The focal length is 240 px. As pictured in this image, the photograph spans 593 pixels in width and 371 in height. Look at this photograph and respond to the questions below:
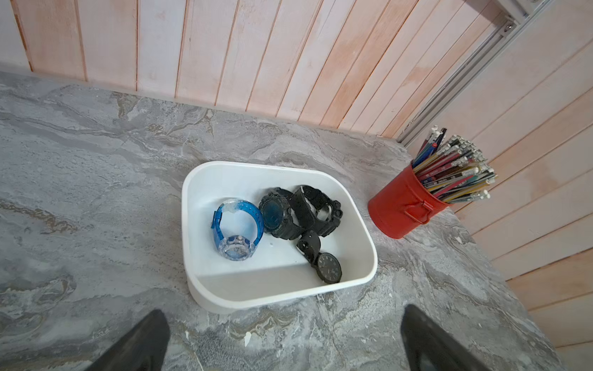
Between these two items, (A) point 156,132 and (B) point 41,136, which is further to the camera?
(A) point 156,132

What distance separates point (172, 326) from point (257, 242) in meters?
0.114

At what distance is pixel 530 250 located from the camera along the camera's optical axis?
0.574 m

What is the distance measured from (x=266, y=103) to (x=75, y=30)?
316 mm

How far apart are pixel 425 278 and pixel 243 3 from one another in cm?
53.3

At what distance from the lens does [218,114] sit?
17.35 inches

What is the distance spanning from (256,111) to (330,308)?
15.14 inches

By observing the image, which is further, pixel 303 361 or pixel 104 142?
pixel 104 142

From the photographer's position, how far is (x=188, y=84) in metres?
0.428

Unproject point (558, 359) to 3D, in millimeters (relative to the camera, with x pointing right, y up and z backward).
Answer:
(495, -308, -481)

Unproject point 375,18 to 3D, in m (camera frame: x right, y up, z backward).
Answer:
(0.152, 0.303, -0.465)

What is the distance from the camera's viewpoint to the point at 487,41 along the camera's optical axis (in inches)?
23.63

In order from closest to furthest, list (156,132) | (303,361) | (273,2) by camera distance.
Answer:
1. (303,361)
2. (156,132)
3. (273,2)

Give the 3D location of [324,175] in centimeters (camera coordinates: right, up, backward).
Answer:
(4.1, 1.5, -36.6)

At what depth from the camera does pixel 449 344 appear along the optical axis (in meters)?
0.076

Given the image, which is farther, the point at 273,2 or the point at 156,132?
the point at 273,2

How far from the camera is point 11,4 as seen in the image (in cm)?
28.2

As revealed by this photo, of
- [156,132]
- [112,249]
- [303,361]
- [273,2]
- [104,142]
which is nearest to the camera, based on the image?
[112,249]

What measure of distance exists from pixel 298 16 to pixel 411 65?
12.65 inches

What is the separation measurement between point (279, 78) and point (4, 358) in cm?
48.9

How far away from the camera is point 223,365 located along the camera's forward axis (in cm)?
22.9

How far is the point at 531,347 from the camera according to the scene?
46.5cm

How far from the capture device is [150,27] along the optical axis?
1.150ft
